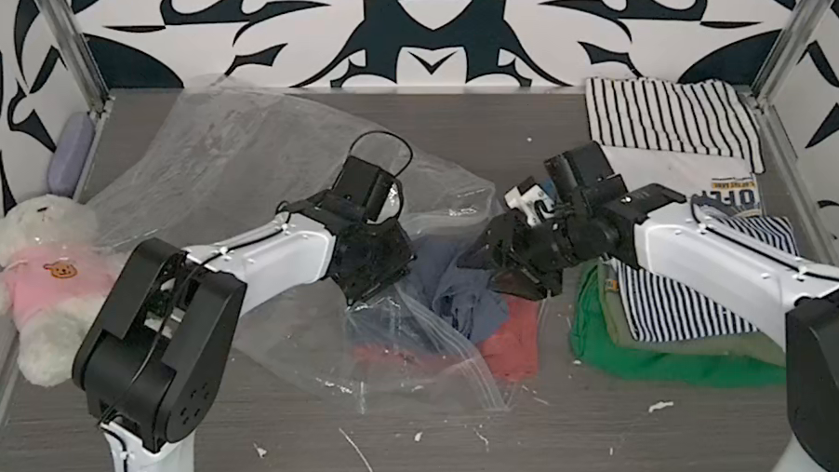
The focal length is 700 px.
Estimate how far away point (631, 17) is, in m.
1.173
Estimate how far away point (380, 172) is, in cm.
80.3
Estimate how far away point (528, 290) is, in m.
0.815
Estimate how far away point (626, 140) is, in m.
1.153
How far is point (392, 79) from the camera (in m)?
1.252
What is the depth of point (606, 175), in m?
0.743
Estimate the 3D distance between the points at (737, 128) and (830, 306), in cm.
71.8
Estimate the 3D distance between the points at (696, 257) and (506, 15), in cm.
65.2
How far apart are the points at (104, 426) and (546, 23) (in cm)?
89.8
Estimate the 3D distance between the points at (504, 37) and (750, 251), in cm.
69.1
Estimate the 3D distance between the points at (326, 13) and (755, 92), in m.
0.768
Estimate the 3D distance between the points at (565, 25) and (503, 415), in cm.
63.5
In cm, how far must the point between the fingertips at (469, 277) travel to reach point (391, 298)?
10.5
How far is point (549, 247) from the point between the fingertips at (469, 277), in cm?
13.2
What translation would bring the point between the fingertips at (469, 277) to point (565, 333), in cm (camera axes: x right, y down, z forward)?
13.6, 8.6, 7.1
